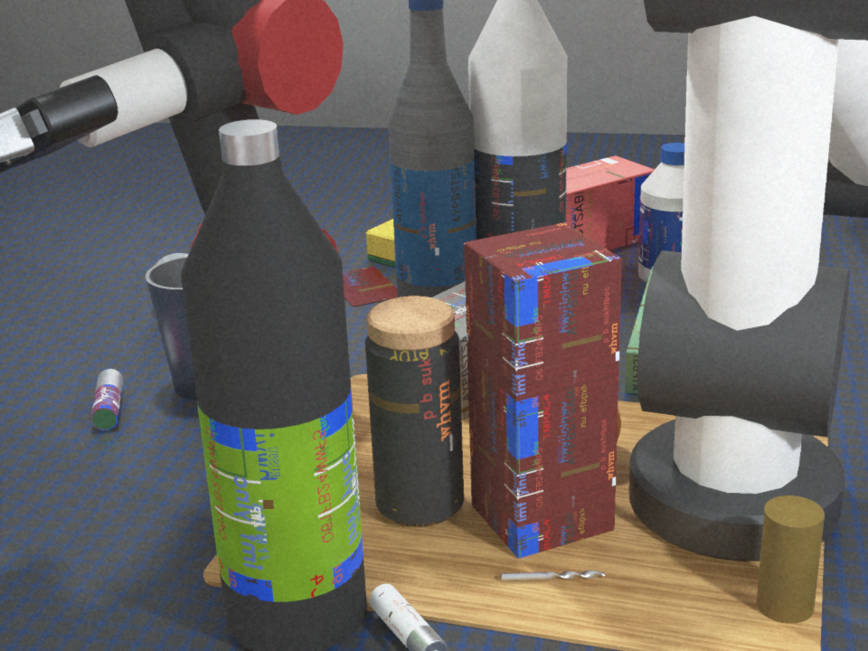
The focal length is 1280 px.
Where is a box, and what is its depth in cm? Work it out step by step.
Pixel: (542, 385)
Edges: (542, 227), (551, 547)
Size in pixels = √((551 − 542)² + (547 − 227)²) = 320 px
Actual size ≈ 21.2 cm
Depth = focal length × actual size / size in pixels = 1280 × 21.2 / 320 = 84.8 cm
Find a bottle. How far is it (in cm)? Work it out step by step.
Pixel: (275, 405)
Edges: (196, 391), (350, 380)
Size in pixels = √((350 − 196)² + (391 − 380)²) = 154 px
Actual size ≈ 8.5 cm
Depth = focal length × actual size / size in pixels = 1280 × 8.5 / 154 = 70.6 cm
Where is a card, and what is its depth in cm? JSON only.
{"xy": [367, 287], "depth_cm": 126.6}
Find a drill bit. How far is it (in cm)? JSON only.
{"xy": [548, 575], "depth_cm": 81.5}
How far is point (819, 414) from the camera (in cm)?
78.3
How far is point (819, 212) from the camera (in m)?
0.76
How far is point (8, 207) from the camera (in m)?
1.53
